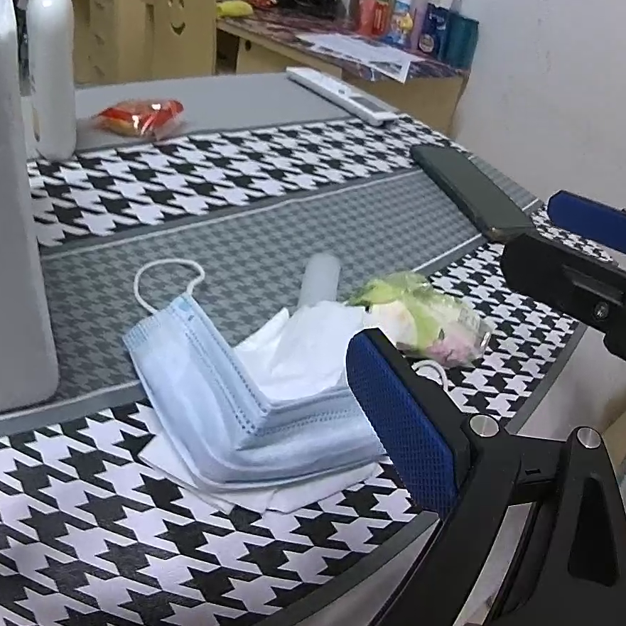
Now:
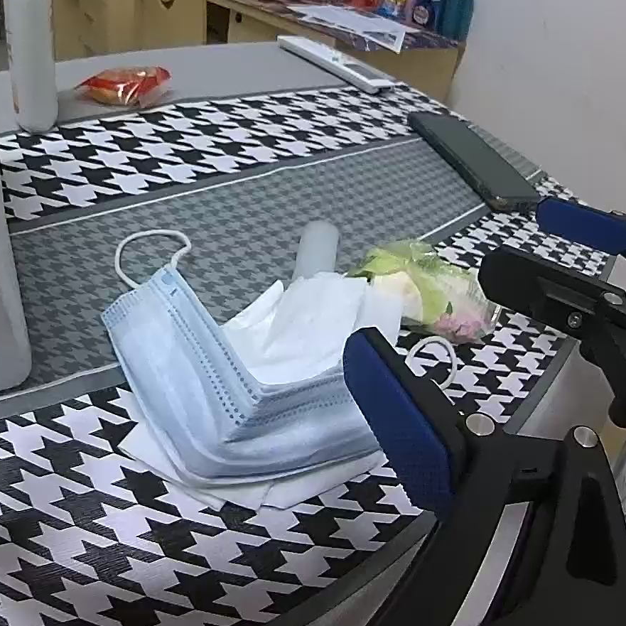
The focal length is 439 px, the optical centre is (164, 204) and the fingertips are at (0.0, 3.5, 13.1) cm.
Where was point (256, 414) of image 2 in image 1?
[265, 425]
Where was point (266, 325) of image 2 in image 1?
[273, 348]
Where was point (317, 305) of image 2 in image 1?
[319, 331]
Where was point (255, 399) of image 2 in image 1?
[264, 412]
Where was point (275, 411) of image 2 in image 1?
[281, 423]
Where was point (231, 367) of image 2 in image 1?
[243, 384]
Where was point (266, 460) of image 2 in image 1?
[273, 466]
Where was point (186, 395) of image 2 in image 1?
[202, 409]
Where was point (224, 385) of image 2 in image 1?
[236, 400]
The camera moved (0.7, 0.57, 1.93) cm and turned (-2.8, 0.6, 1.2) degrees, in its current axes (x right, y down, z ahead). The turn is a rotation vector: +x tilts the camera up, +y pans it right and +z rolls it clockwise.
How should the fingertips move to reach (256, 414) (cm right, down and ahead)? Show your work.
In image 1: (265, 425)
Lens distortion: too large to triangulate
Depth ≈ 11.5 cm
Right of the camera ≈ 2.7 cm
Down from the camera ≈ 6.1 cm
Offset = (right, down, depth) - fingertips = (2.7, 6.1, 11.5) - (0.0, 3.5, 13.1) = (2.7, 2.6, -1.6) cm
Between the fingers? no
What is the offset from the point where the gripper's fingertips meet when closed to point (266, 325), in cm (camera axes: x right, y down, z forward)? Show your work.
In image 1: (273, 348)
Lens distortion: small
With the camera's turn undone = (273, 348) rotated by (2.8, -0.6, -1.2) degrees = (269, 322)
Disparity in x = 269 - 266 = 3 px, too small to triangulate
Depth ≈ 18.4 cm
Right of the camera ≈ 4.5 cm
Down from the camera ≈ 5.3 cm
Offset = (right, down, depth) - fingertips = (4.5, 5.3, 18.4) - (0.0, 3.5, 13.1) = (4.5, 1.8, 5.3) cm
Between the fingers? no
